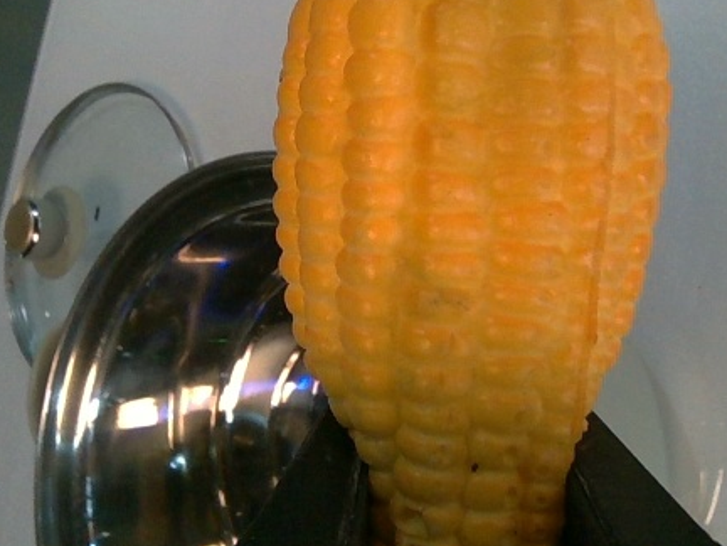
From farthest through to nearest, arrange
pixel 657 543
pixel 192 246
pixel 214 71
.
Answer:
pixel 214 71 → pixel 192 246 → pixel 657 543

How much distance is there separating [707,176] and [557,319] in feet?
0.85

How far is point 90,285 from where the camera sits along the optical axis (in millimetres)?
306

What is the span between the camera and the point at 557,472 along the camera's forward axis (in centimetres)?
7.4

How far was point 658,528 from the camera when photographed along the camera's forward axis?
66 millimetres

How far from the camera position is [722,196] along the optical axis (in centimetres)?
28.5

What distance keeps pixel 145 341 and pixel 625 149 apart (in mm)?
281

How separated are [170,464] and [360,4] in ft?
1.01

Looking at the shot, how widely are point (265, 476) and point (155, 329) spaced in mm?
100

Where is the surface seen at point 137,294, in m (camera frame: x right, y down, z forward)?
(-0.100, 0.009, 0.302)

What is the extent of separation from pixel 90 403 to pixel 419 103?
285mm

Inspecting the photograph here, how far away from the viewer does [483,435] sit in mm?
72

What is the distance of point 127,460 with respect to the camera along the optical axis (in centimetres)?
32.3

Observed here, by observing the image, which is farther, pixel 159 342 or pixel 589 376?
pixel 159 342

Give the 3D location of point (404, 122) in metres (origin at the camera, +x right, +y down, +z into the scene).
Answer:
(0.004, -0.016, 0.071)

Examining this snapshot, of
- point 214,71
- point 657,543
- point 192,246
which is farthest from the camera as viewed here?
point 214,71

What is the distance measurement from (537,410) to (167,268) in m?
0.25

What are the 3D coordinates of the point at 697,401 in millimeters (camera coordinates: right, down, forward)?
(143, 55, 283)

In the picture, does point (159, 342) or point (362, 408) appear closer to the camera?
point (362, 408)

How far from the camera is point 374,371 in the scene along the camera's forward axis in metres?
0.07

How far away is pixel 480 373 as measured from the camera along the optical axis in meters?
0.07

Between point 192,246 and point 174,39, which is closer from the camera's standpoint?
point 192,246

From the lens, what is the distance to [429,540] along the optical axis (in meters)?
0.08
